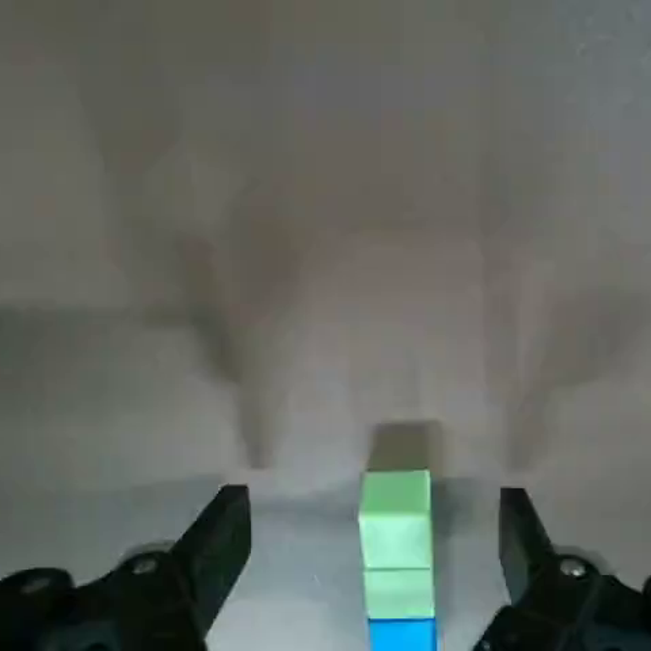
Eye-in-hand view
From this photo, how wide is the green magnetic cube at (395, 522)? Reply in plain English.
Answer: Maybe 0.019 meters.
